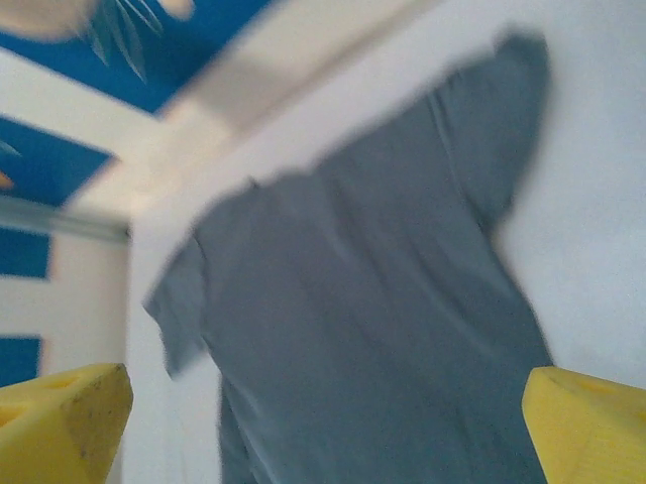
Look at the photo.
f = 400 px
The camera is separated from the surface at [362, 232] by 465 mm.
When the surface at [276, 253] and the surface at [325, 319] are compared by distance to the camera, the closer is the surface at [325, 319].
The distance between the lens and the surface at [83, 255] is 845 mm.
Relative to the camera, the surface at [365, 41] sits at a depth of 514 mm.
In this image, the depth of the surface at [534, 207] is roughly 350 mm.
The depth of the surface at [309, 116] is 563 mm.
